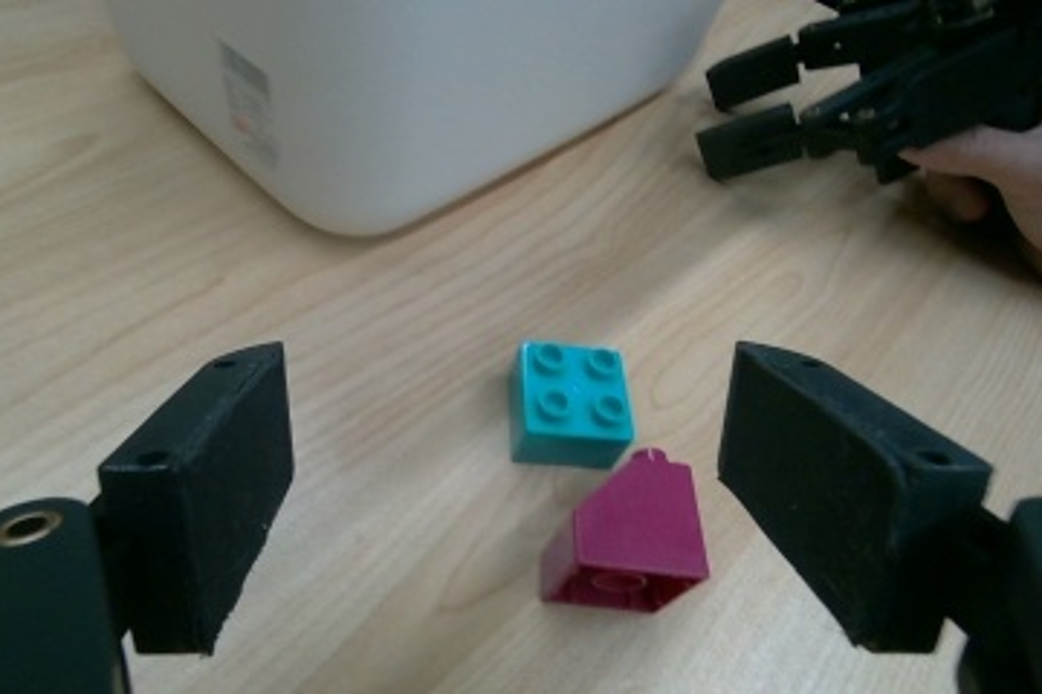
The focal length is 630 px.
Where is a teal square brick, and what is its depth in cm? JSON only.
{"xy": [571, 400], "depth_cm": 17.6}
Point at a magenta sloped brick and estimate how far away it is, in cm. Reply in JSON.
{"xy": [632, 533], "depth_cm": 14.5}
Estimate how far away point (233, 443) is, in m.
0.079
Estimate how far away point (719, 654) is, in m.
0.162
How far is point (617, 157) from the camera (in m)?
0.289
